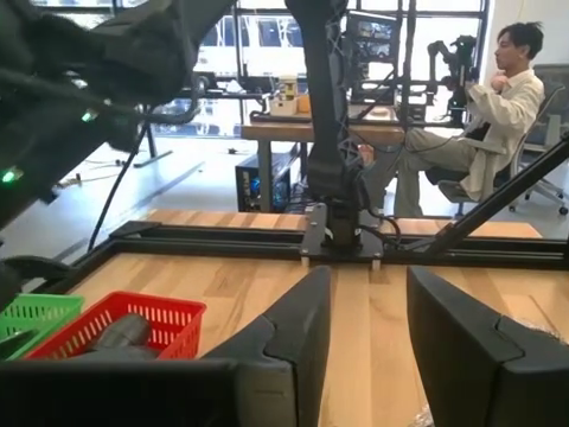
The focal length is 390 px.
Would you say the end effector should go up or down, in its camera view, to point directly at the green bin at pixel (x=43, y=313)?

down

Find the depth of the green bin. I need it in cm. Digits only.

40.2

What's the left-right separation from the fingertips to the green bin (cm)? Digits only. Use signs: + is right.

-32.5

